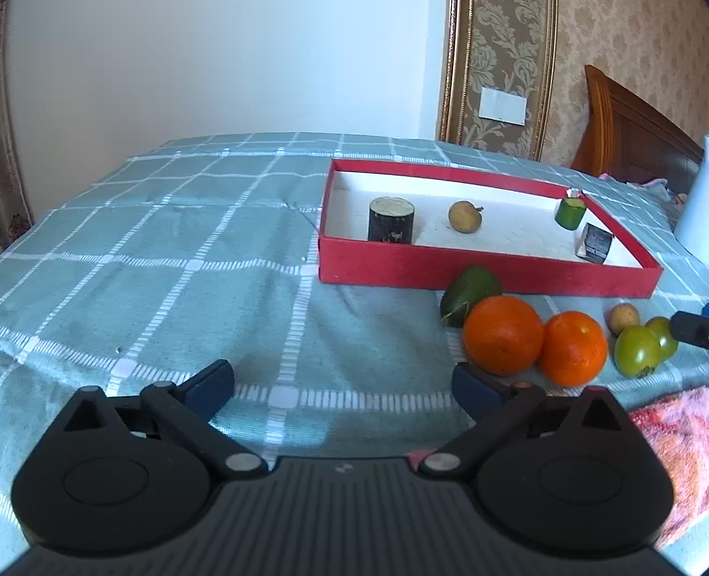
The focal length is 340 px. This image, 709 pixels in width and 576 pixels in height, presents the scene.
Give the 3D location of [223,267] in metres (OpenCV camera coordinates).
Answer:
(-0.094, -0.014, 0.232)

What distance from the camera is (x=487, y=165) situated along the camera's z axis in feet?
1.754

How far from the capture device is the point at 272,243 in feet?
0.861

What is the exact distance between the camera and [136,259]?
0.767ft

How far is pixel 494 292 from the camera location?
18.8cm

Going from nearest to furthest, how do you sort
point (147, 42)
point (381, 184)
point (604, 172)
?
point (381, 184), point (147, 42), point (604, 172)

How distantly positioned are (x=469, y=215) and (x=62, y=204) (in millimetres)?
503

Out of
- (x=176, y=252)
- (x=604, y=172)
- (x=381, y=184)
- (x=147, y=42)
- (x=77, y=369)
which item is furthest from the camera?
(x=604, y=172)

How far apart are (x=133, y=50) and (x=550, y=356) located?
3.281ft

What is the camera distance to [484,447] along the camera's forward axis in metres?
0.066

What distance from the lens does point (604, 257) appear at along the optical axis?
0.262 m

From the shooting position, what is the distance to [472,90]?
0.762 meters

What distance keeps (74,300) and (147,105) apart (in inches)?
29.62

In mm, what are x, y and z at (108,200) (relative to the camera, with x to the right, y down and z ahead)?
(-304, -108, 329)

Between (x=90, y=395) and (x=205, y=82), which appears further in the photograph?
(x=205, y=82)

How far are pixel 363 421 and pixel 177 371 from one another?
0.314ft

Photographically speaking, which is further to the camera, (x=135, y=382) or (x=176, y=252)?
(x=176, y=252)

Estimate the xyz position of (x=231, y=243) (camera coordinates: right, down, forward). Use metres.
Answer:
(-0.099, -0.036, 0.261)

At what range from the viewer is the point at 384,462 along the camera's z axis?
62 mm

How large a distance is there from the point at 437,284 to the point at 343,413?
4.39 inches

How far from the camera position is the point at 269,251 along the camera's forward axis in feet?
0.827

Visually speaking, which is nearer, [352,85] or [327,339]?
[327,339]

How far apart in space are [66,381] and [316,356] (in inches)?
5.76
